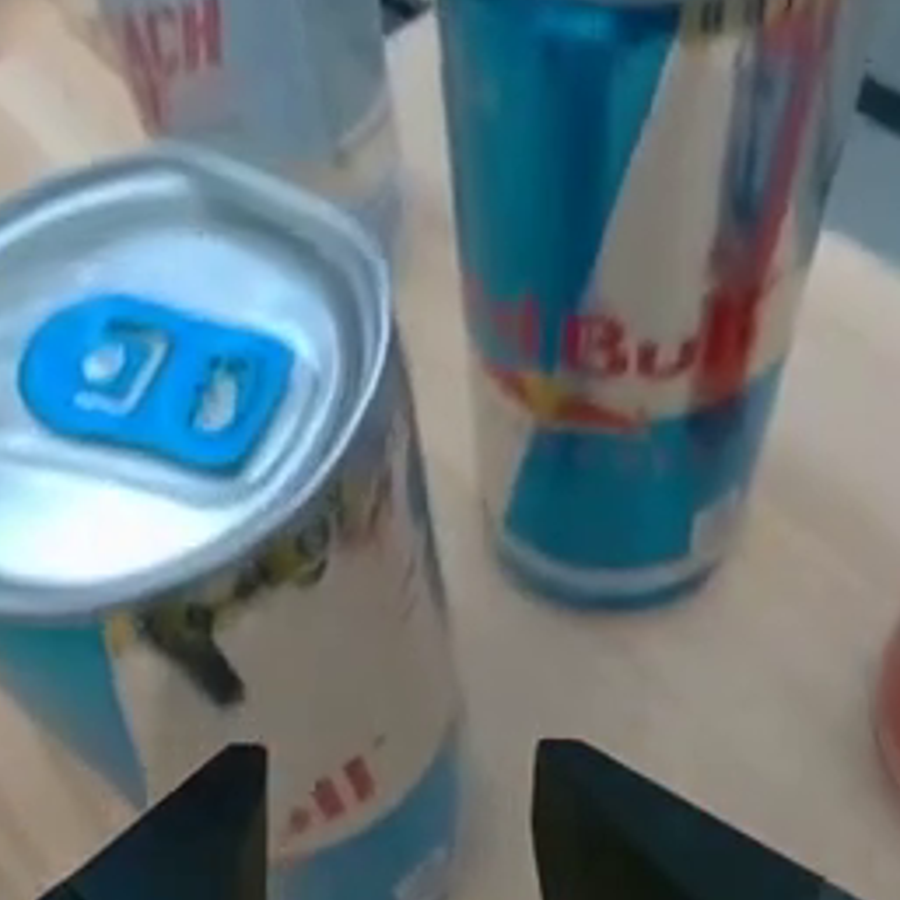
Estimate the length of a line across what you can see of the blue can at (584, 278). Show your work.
Physical size ≈ 4.9 cm
Endpoints: (464, 278), (803, 278)
Size in pixels = 803 − 464 = 339 px
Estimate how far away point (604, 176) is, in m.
0.139
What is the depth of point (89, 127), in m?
0.417
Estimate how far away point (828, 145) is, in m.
0.146
